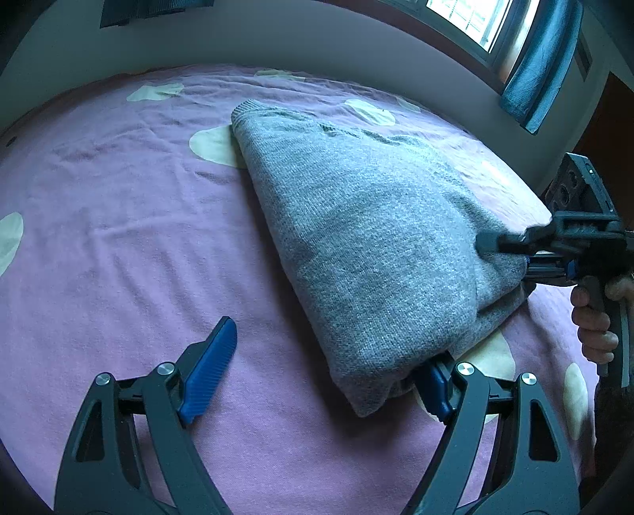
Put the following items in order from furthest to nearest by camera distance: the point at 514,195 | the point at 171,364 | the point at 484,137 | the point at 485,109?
1. the point at 484,137
2. the point at 485,109
3. the point at 514,195
4. the point at 171,364

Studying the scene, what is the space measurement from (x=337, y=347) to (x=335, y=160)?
114mm

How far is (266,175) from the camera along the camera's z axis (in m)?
0.153

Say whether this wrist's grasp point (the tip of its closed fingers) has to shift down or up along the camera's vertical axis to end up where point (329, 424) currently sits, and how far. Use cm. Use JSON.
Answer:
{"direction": "down", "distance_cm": 4.5}

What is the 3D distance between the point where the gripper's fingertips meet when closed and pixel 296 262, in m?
0.035

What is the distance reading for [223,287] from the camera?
125 millimetres

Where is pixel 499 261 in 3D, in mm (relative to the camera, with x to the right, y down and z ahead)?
(134, 4, 140)

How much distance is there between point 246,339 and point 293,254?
4.8cm

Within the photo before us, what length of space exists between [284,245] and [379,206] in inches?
2.04

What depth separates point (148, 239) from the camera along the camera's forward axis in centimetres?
12.7

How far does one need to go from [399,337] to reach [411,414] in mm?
65

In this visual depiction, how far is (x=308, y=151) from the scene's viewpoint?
0.538 ft

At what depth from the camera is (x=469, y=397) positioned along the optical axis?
5.6 cm

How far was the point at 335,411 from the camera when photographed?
0.099 meters

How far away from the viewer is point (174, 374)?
64 millimetres

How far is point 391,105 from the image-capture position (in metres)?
0.504

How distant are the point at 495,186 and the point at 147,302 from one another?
1.924 ft

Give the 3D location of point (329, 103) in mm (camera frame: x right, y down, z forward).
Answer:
(24, -273, 377)

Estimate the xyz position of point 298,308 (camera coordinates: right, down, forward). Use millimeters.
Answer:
(-9, 29, 132)

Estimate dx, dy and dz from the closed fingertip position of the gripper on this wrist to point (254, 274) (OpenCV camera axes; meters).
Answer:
(-0.035, -0.024, 0.006)

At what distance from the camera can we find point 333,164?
0.146 m

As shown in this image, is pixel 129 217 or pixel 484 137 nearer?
pixel 129 217

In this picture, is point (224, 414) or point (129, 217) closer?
point (224, 414)

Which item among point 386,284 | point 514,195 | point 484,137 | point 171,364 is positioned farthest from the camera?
point 484,137

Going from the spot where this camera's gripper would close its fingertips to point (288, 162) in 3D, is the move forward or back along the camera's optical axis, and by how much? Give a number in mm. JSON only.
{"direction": "forward", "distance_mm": 25}

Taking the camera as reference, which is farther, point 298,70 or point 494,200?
point 298,70

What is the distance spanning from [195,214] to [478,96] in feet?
3.807
